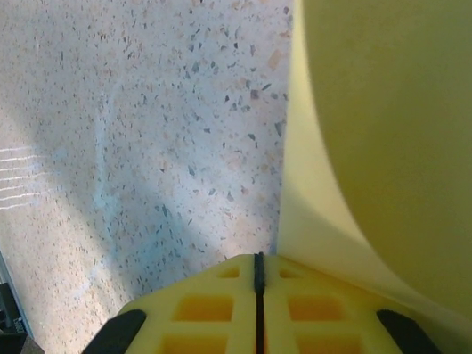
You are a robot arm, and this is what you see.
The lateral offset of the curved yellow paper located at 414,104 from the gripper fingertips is 28 millimeters right.
